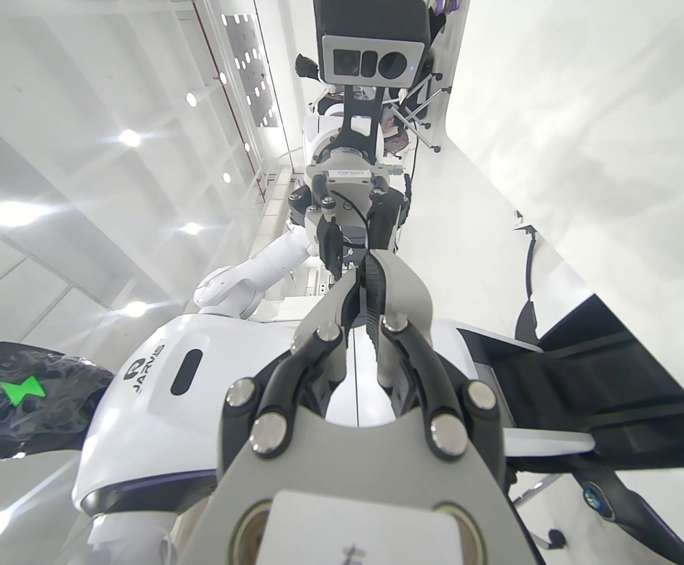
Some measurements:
Find the difference in distance from the camera, pixel 185,126 versus pixel 461,178. (Unit: meters) Answer in JSON.
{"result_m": 2.82}
Please tell me the depth of pixel 101,113 as seen from the camera. (Unit: meters) Answer in JSON.
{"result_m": 3.64}
For this image, determine the depth of pixel 147,28. (Unit: meters) Answer in JSON.
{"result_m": 4.11}
Can you estimate how far pixel 185,126 is from pixel 461,178, in meters? Answer in JSON.
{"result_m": 5.60}
Is it pixel 107,226 or pixel 526,362 that's farther from the camera? Answer in JSON.
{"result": "pixel 107,226"}
Depth reading at pixel 258,388, in meters? Answer in JSON.
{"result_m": 0.07}
how far is pixel 147,28 from pixel 101,113 in real life
(Unit: meters) Answer in JSON.
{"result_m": 1.86}
